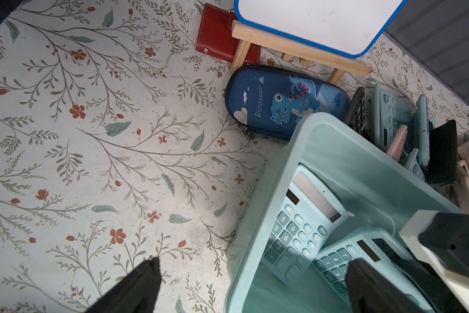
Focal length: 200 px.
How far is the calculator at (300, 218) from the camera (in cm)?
29.4
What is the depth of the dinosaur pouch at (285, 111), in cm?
31.2
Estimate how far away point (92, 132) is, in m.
0.268
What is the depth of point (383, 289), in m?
0.073
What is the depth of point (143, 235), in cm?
27.1
